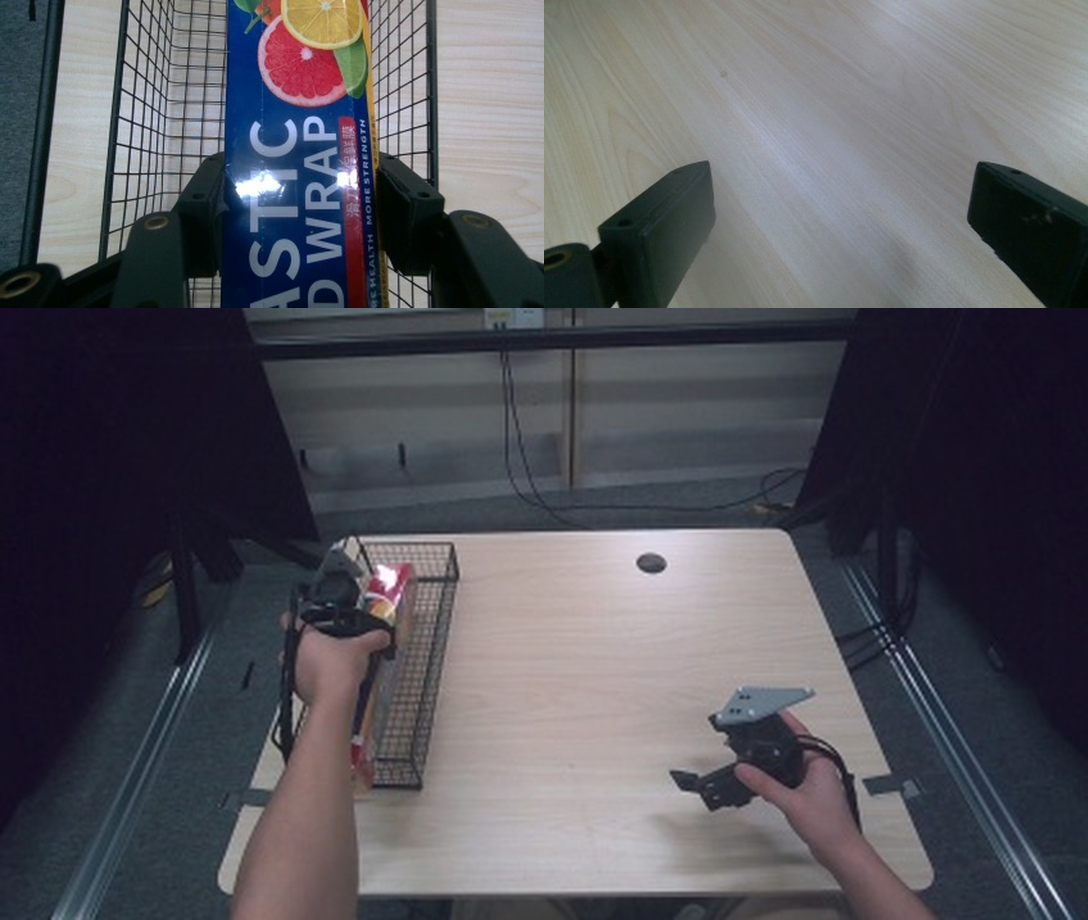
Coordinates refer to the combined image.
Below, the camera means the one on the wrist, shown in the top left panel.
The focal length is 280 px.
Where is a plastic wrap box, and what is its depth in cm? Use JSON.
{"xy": [298, 154], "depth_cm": 8.1}
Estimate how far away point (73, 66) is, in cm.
19.5
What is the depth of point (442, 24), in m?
0.223
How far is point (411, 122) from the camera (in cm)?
21.5
